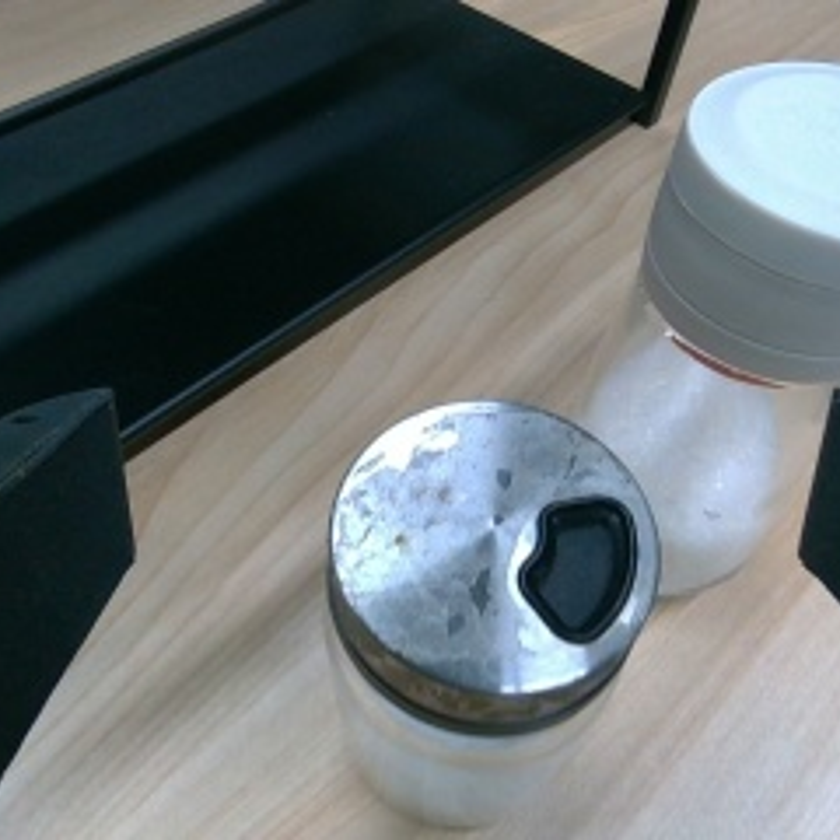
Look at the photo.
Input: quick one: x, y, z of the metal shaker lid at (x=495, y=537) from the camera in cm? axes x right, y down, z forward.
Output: (1.4, 1.8, 11.3)
